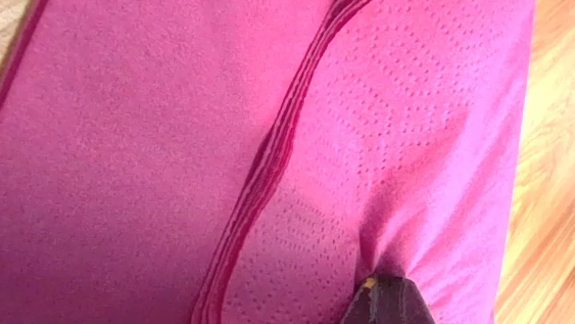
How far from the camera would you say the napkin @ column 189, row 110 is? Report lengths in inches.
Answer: 4
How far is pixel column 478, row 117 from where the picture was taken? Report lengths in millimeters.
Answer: 136
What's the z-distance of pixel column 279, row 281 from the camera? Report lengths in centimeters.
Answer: 12
